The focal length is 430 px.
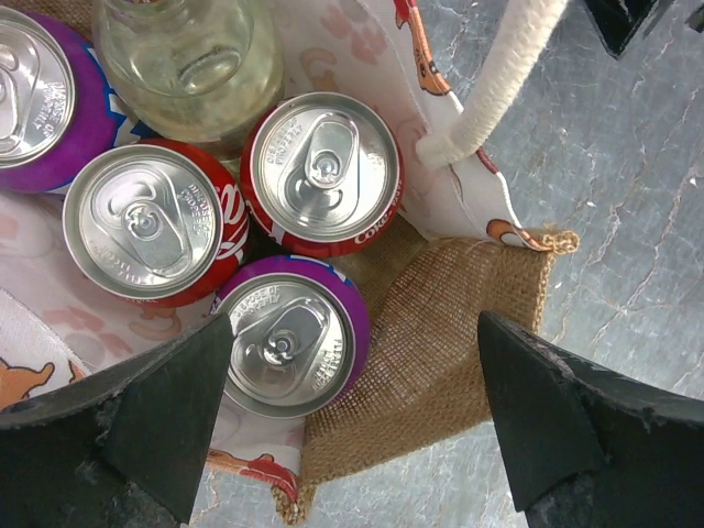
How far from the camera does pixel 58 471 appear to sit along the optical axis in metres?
0.063

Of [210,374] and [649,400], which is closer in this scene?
[649,400]

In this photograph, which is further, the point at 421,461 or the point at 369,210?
the point at 421,461

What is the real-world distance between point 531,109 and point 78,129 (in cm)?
25.8

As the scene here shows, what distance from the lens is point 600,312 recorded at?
0.298 meters

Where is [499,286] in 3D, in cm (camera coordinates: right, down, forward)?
(5.0, 0.8, 15.1)

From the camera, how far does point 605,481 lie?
72 millimetres

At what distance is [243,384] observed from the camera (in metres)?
0.155

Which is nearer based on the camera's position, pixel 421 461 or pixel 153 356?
pixel 153 356

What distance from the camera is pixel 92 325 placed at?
6.41 inches

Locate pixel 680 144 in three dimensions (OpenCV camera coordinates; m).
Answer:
(0.226, -0.083, 0.298)

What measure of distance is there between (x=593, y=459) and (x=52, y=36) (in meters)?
0.191

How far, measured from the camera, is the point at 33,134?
145 mm

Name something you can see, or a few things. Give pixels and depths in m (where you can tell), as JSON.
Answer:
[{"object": "clear glass bottle", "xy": [187, 61]}, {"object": "purple-rimmed soda can", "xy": [287, 336], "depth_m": 0.155}, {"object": "cream rope handle", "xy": [499, 83]}]

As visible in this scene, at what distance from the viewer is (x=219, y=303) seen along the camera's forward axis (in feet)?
0.524

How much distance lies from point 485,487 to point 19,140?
1.058 ft

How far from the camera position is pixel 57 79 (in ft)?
0.470
